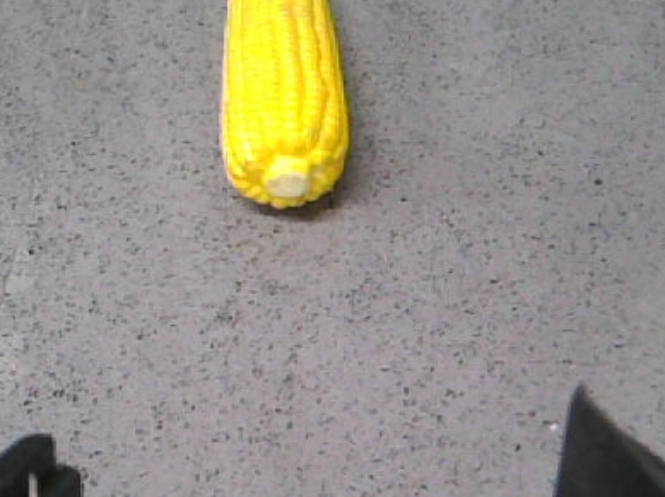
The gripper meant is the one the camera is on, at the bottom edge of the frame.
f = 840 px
Should the gripper go up or down in the onboard camera view so it's aimed squarely at the bright yellow corn cob located at (286, 106)? Format: JSON
Answer:
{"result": "up"}
How far left/right must the TCP travel to sit in line with the bright yellow corn cob located at (286, 106)? (in m) No need to be exact. Format: JSON Positive means right.
Answer:
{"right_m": -0.01}
By how much should the gripper move forward to bring its tips level with the bright yellow corn cob located at (286, 106)? (in m) No need to be exact. Format: JSON
Answer:
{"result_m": 0.23}
